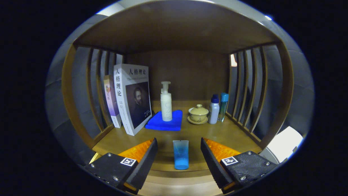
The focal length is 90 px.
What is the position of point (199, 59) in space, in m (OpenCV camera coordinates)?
(0.123, -0.220, 0.407)

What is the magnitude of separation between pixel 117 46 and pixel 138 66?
0.145 meters

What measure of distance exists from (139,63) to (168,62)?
0.151m

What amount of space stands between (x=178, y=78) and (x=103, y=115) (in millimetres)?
385

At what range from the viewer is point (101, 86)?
25.9 cm

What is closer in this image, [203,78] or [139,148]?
[139,148]

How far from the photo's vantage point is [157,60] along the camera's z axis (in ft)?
1.372

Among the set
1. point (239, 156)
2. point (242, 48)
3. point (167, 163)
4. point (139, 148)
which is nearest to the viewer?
point (239, 156)

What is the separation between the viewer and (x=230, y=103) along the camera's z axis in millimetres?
403

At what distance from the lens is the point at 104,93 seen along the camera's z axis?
27.3 cm

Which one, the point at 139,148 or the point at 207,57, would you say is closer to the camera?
the point at 139,148

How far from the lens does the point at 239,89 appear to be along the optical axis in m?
0.315

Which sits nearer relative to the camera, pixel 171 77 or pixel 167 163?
pixel 167 163

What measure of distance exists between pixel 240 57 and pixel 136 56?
494mm

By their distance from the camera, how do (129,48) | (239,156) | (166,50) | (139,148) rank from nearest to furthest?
(239,156) → (139,148) → (129,48) → (166,50)

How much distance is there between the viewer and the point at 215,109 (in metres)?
0.331

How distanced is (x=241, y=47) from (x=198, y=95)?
341 millimetres

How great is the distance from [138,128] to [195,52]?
46.0cm

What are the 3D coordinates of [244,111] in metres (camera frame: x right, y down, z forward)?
(0.282, 0.058, 0.289)

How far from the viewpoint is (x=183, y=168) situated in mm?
144

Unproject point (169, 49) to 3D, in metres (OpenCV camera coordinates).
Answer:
(-0.027, -0.267, 0.389)

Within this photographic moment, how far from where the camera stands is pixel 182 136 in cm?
28.5

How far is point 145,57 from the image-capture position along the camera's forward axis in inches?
16.25
